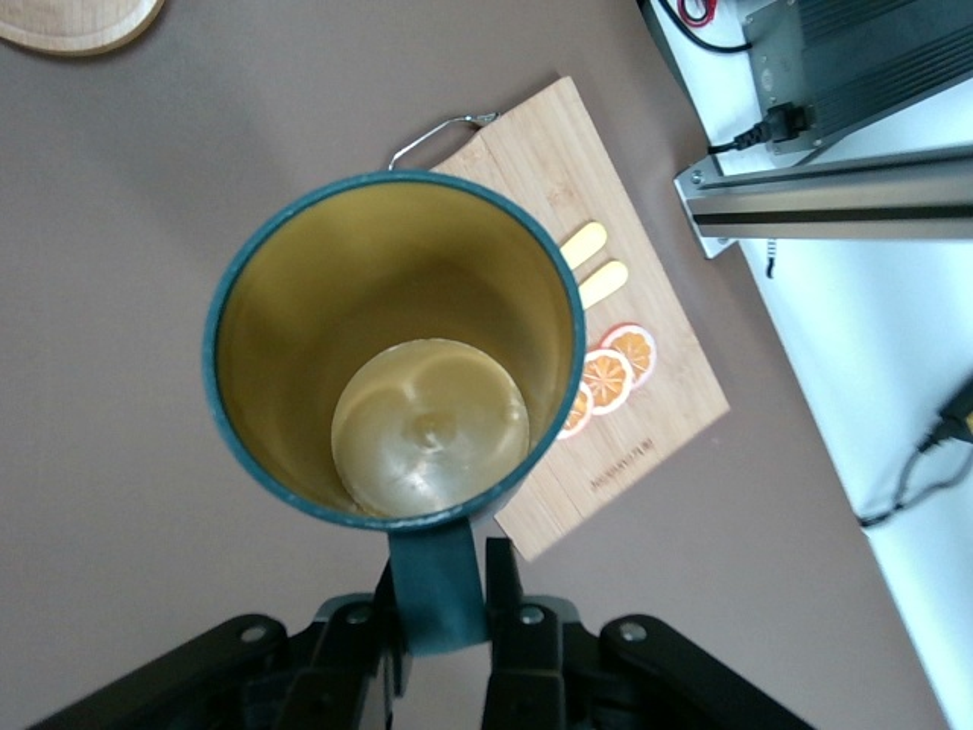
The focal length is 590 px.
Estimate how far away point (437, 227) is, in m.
0.13
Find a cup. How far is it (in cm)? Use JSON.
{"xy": [396, 350], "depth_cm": 17.3}
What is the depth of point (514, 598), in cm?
12.8
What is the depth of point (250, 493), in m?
0.46
